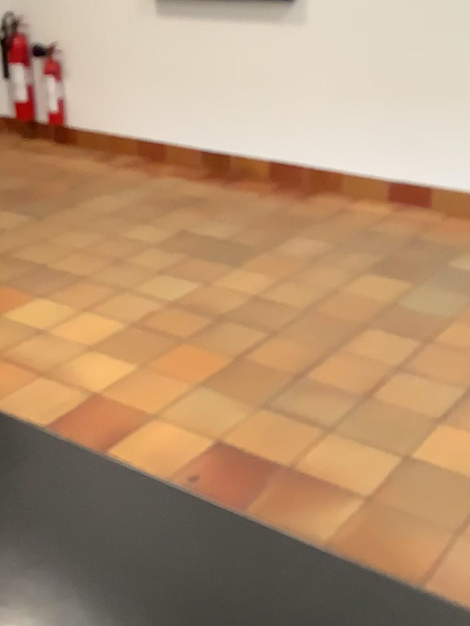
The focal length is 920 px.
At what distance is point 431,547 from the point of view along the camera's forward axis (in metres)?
2.33

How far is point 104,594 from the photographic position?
2149 mm

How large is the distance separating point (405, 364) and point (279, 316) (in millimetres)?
573

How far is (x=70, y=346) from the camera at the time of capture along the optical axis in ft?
10.9

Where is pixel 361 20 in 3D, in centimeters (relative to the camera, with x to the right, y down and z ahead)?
(64, -148, 471)

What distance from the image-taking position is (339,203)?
489 cm

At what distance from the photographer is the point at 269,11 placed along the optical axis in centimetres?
500

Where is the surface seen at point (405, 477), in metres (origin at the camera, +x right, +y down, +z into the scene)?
(0.47, 0.46, 2.60)

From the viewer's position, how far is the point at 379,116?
191 inches

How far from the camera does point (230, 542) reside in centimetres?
234

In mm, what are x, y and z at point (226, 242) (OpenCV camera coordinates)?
(-41, -332, 4339)

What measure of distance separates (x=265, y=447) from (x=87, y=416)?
1.90 feet

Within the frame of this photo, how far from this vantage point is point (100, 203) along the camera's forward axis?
4845mm

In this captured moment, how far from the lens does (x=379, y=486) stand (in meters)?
2.57
